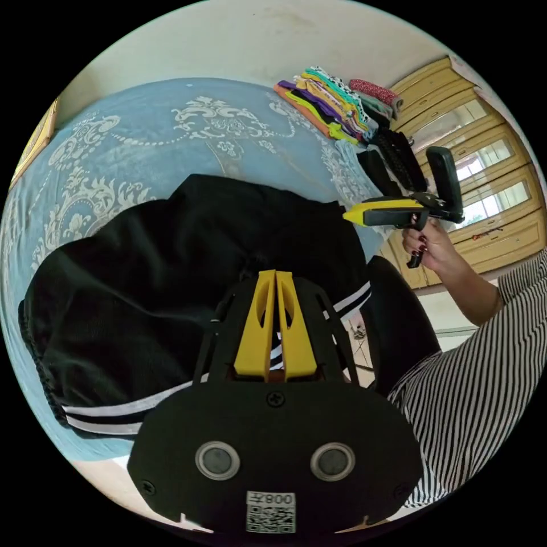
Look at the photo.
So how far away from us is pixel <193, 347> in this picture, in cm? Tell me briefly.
19.5 centimetres from the camera.

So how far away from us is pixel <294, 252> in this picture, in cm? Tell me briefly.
31.1 centimetres from the camera.

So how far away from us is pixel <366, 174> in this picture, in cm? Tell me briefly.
58.9 centimetres from the camera.

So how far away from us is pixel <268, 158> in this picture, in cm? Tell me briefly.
38.6 centimetres from the camera.

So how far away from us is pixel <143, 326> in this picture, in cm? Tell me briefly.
16.5 centimetres from the camera.

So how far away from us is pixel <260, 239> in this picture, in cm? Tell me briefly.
28.3 centimetres from the camera.

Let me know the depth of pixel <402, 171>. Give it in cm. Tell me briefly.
Looks like 73.6 centimetres.

